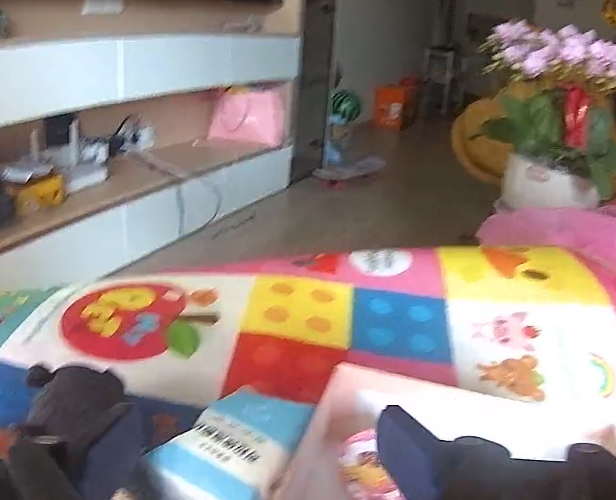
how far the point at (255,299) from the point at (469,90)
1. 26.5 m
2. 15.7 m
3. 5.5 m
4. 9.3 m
3.
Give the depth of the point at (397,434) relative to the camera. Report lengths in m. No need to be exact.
0.1 m.
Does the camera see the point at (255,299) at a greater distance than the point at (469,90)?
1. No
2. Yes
1.
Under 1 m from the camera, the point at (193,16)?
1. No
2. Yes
1.
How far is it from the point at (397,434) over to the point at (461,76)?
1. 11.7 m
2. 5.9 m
2.
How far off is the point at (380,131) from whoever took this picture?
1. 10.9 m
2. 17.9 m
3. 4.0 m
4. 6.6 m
3.
